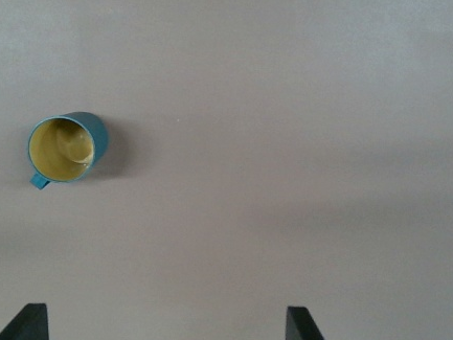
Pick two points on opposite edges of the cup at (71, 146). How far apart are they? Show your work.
Physical size ≈ 10.8 cm
Edge pixels: (29, 157), (108, 137)
Size in pixels = sqrt((108 - 29)^2 + (157 - 137)^2) = 81 px
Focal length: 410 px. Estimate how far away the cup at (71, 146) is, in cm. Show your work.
Distance = focal length * physical size / size in pixels = 410 * 10.8 / 81 = 54.7 cm
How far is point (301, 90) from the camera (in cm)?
56.2
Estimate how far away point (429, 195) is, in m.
0.595
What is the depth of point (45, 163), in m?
0.514
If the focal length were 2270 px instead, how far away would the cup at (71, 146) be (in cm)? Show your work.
Distance = focal length * physical size / size in pixels = 2270 * 10.8 / 81 = 302.7 cm
